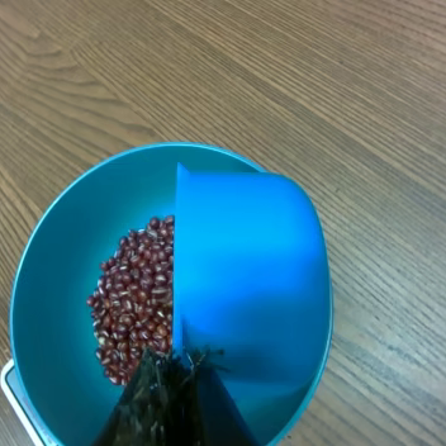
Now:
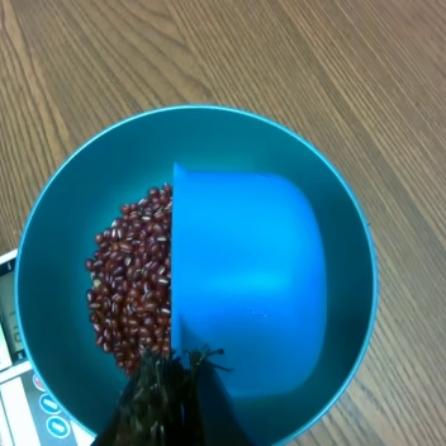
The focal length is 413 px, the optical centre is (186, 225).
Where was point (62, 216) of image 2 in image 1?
[44, 294]
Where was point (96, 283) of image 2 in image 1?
[101, 340]
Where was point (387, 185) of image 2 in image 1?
[341, 147]
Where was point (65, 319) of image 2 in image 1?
[78, 384]
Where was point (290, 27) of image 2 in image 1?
[202, 44]
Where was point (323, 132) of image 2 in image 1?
[265, 123]
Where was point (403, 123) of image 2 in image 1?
[335, 84]
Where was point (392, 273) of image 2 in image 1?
[376, 226]
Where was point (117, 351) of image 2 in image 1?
hidden
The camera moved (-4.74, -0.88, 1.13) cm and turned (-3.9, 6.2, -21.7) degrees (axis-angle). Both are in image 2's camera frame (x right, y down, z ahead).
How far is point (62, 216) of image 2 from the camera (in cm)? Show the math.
In image 1: (44, 294)
Lens distortion: small
Without the rotation = (44, 294) rotated by (3.9, -6.2, 21.7) degrees = (-17, 200)
Parallax in x = -17 - 62 = -79 px
Pixels from centre = -17 - 186 = -203 px
Depth = (focal length * move right - pixels from centre * move ahead) / parallax = (413 * (-4.74) - (-203) * 1.13) / (-79) = (-1957.62 - (-229.39)) / (-79) = -1728.23 / (-79) = 21.9 cm
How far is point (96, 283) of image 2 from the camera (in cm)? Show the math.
In image 1: (101, 340)
Lens distortion: small
Without the rotation = (101, 340) rotated by (3.9, -6.2, 21.7) degrees = (23, 266)
Parallax in x = 23 - 96 = -73 px
Pixels from centre = 23 - 186 = -163 px
Depth = (focal length * move right - pixels from centre * move ahead) / parallax = (413 * (-4.74) - (-163) * 1.13) / (-73) = (-1957.62 - (-184.19)) / (-73) = -1773.43 / (-73) = 24.3 cm
